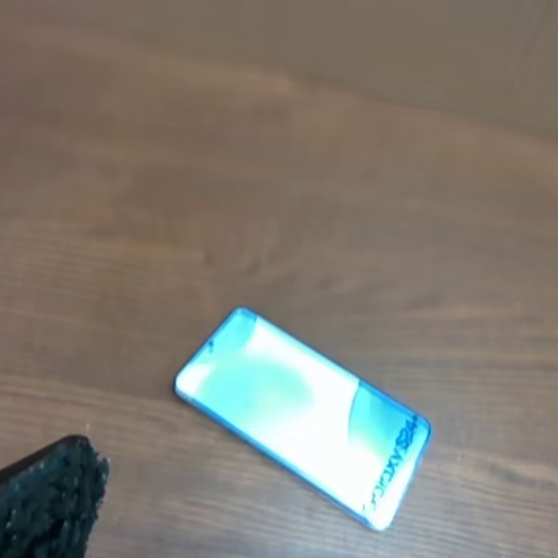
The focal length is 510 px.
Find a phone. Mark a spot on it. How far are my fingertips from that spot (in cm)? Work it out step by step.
Where the fingertips would meet: pixel (343, 464), depth ≈ 9.5 cm
Phone: pixel (296, 406), depth ≈ 32.5 cm
Ahead = object depth - fingertip depth = 32.5 - 9.5 = 23.0 cm
Right of the fingertips ≈ -3.2 cm
Down from the fingertips ≈ 4.4 cm
Distance = sqrt(ahead^2 + right^2 + down^2) = sqrt(23.0^2 + (-3.2)^2 + 4.4^2) = 23.6 cm
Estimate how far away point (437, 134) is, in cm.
53.4
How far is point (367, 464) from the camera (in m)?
0.313
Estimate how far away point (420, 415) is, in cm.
34.7
